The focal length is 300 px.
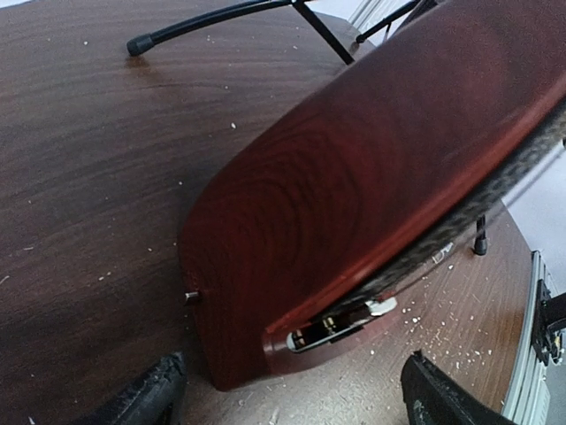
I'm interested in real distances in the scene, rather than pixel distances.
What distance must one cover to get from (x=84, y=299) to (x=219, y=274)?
0.08m

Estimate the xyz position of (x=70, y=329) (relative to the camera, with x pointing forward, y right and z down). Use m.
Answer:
(0.117, -0.114, 0.056)

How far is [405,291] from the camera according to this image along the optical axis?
0.809 feet

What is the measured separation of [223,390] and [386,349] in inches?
5.13

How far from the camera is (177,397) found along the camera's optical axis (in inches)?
3.34

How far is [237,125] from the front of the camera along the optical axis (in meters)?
0.24

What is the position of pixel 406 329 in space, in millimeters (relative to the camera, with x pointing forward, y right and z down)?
(226, 96, 91)

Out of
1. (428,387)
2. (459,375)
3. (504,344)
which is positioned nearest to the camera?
(428,387)

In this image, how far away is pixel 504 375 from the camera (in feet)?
0.88

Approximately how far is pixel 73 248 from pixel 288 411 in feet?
0.51

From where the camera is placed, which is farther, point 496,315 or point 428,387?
point 496,315

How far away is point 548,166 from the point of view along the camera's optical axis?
1.536 feet

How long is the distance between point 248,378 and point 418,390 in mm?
72

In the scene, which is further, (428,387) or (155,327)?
(155,327)

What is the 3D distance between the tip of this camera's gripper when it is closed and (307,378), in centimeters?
8.8

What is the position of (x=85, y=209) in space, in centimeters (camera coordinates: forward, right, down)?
(15.0, -12.4, -0.7)

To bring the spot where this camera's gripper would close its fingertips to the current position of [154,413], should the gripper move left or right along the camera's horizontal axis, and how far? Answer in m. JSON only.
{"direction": "left", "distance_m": 0.041}

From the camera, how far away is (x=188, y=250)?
0.508 feet

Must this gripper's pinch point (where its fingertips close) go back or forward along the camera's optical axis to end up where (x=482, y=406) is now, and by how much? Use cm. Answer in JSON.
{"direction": "back", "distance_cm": 3.9}

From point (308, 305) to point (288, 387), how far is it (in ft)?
0.34

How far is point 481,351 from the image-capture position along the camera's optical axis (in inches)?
10.40

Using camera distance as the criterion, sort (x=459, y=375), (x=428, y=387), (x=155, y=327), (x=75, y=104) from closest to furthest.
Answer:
(x=428, y=387) < (x=155, y=327) < (x=75, y=104) < (x=459, y=375)

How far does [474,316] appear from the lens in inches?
11.21

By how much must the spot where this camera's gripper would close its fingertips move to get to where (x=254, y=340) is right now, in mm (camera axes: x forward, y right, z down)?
(15, -15, -6)

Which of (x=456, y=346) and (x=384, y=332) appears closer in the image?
(x=384, y=332)

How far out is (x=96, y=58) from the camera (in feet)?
0.67

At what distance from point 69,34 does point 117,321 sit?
0.28 m
